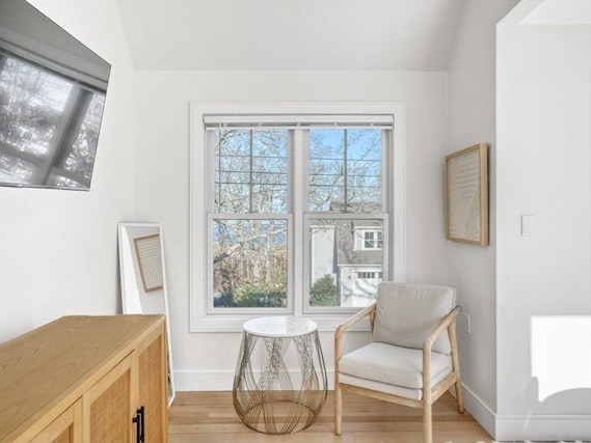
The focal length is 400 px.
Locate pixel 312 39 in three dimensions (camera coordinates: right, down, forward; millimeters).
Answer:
(118, -1282, 2810)

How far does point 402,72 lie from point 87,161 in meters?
2.24

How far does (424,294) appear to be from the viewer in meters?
2.62

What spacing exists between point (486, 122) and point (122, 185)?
241cm

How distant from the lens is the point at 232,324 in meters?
2.97

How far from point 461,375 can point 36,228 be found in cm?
270

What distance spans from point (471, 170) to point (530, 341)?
1073 millimetres

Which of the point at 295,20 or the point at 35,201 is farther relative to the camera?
the point at 295,20

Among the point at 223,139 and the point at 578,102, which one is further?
the point at 223,139

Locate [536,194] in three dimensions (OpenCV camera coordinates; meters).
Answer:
(1.41, -0.16, 2.32)

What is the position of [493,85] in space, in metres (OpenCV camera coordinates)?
(1.17, -0.80, 2.34)

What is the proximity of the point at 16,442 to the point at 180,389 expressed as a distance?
7.46ft

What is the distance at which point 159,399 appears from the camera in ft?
5.89

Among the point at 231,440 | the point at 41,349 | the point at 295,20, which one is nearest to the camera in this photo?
the point at 41,349

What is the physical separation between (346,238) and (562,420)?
174cm

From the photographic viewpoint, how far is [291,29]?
2.76m

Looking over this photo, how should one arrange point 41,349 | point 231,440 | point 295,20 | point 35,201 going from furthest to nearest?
point 295,20
point 231,440
point 35,201
point 41,349

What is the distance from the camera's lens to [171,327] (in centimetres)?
297

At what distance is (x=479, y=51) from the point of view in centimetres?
250

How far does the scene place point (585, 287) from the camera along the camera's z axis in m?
2.30

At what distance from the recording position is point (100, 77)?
2056 millimetres

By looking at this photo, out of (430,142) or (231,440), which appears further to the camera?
(430,142)

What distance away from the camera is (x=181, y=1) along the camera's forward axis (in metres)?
2.62
